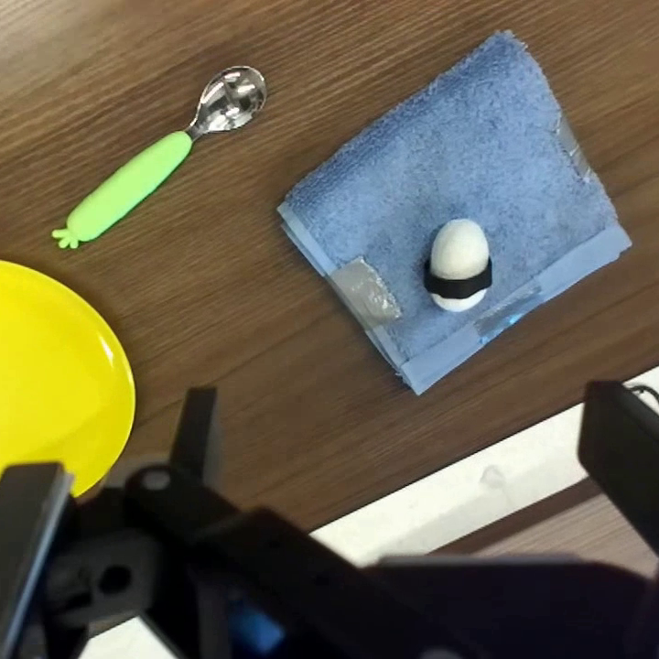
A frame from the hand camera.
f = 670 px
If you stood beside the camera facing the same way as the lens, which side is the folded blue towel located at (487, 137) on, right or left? right
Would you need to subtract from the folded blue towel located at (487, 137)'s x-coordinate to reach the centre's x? yes
